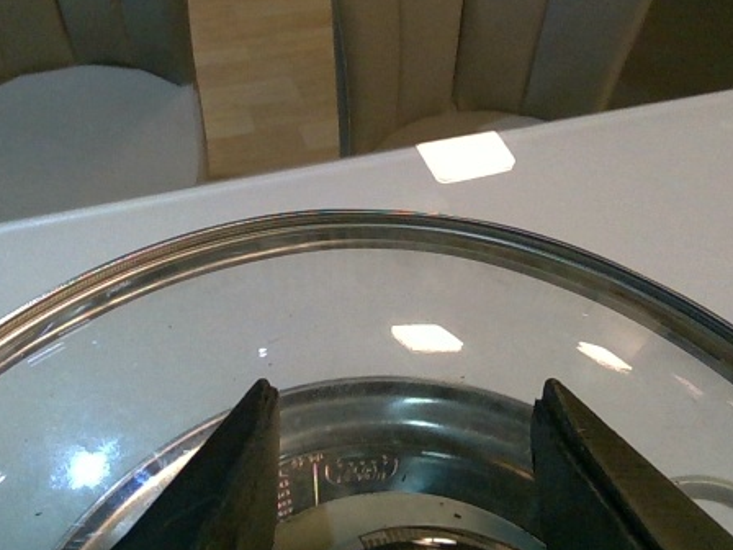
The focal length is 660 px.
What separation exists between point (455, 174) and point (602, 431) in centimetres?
48.7

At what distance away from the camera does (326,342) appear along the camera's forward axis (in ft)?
0.555

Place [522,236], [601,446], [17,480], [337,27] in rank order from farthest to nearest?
[337,27], [522,236], [17,480], [601,446]

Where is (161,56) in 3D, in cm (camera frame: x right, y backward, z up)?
(-35.6, -111.4, 37.8)

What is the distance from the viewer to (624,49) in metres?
0.948

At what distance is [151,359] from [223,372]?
19 millimetres

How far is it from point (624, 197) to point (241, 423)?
1.733 ft

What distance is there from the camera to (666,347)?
168 millimetres

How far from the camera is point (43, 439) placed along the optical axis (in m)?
0.151

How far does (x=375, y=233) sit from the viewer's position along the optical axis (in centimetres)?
18.5

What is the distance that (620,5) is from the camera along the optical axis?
0.915m

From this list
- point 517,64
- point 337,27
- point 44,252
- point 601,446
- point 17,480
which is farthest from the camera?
point 517,64

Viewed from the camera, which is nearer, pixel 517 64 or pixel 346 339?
pixel 346 339

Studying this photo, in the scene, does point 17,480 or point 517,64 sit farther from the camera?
point 517,64

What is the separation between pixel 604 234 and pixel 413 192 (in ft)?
0.508

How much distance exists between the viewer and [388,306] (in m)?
0.177

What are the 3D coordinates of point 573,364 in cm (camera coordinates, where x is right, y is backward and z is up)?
(5.3, -16.8, -2.3)

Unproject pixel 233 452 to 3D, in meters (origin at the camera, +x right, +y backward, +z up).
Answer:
(-0.016, -0.080, -0.022)

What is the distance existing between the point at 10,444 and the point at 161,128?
990 mm

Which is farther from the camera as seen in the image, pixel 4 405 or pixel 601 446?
pixel 4 405

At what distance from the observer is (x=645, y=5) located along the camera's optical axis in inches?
35.65

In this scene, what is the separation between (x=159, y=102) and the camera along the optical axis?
1.114 metres

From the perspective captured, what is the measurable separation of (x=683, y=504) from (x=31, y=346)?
0.145m
